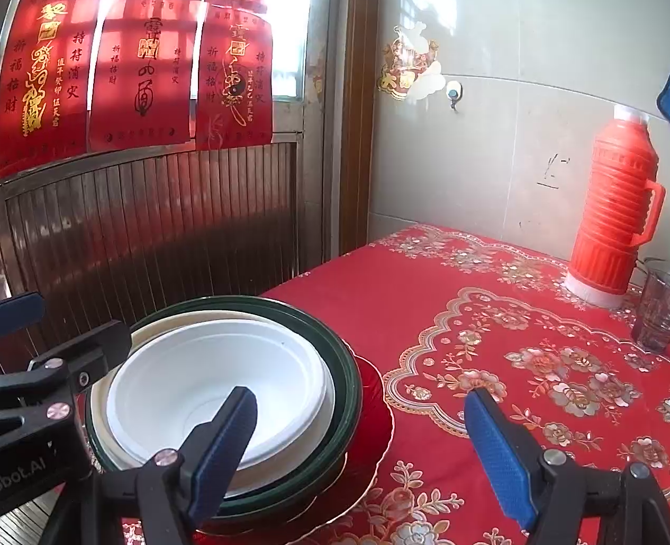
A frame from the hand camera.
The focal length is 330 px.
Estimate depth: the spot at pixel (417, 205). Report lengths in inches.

Approximately 32.0in.

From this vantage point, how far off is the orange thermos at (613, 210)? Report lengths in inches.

Roughly 14.3in.

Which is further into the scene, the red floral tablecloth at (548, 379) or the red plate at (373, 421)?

The red floral tablecloth is the more distant one.

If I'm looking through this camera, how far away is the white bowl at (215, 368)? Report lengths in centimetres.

21.6cm or so.

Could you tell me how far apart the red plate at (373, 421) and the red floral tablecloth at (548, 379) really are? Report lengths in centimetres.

Around 21.1cm, point to point.

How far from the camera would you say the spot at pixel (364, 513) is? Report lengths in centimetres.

It's roughly 16.3cm from the lens.

